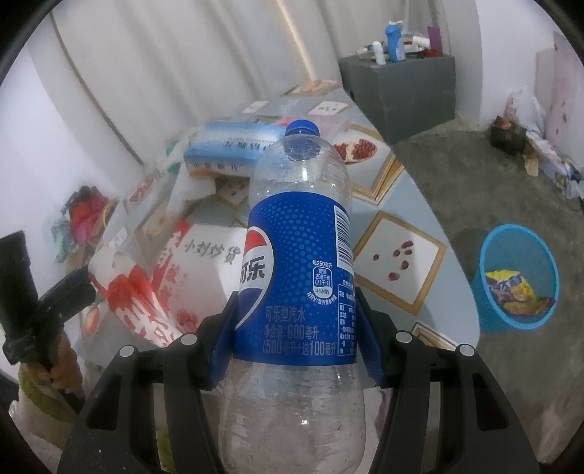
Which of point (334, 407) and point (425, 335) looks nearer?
point (334, 407)

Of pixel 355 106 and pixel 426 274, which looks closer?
pixel 426 274

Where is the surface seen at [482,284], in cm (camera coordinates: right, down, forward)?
(38.9, 9.0, 34.7)

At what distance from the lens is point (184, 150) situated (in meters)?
0.29

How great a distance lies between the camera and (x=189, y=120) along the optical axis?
3.403 ft

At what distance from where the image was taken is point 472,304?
12.6 centimetres

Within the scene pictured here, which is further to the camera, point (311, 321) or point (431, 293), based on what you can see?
point (431, 293)

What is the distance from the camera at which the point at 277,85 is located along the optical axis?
0.95 metres

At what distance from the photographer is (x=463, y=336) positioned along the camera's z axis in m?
0.12

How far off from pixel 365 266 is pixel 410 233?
0.161ft

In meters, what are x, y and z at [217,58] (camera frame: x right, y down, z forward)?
(-0.397, -0.919, 0.799)

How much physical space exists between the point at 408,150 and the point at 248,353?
1.08m

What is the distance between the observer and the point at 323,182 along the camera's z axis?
0.12 metres

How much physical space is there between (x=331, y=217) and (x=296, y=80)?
1139 mm

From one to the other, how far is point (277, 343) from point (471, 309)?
0.14 metres

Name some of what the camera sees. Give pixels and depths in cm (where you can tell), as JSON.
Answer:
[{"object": "blue basket", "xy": [515, 281]}, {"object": "empty Pepsi bottle", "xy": [296, 255], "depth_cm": 9.7}]

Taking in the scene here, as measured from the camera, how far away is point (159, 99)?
889 mm

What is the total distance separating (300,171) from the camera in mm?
120
